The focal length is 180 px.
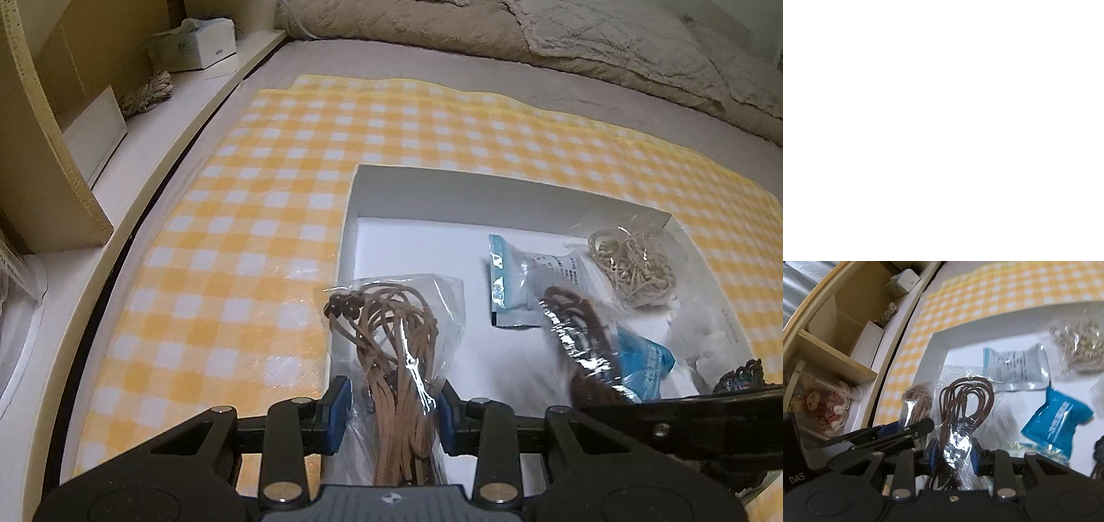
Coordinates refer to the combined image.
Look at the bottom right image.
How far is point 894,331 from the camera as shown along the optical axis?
0.520 m

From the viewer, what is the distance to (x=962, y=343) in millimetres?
323

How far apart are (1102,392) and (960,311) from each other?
0.347 metres

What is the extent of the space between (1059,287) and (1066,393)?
0.768ft

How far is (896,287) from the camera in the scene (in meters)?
0.649

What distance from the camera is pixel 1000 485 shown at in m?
0.058

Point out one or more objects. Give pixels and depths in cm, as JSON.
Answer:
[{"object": "blue packet", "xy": [1057, 420], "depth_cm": 15.5}, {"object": "white sachet", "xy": [1019, 368], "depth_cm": 21.3}]

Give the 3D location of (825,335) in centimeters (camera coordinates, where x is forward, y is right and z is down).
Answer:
(45.5, -37.5, -17.9)

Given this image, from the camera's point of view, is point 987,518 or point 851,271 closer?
point 987,518

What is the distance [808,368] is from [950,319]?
39.2 cm

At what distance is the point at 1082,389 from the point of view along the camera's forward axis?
166 mm

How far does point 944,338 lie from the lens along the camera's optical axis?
325mm

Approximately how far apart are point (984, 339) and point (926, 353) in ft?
0.340

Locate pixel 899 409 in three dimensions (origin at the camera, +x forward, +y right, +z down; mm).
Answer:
(356, -90, 37)

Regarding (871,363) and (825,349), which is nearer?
(825,349)

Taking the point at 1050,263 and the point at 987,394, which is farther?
the point at 1050,263

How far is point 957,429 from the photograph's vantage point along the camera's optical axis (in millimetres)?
143

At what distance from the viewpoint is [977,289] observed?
398 mm
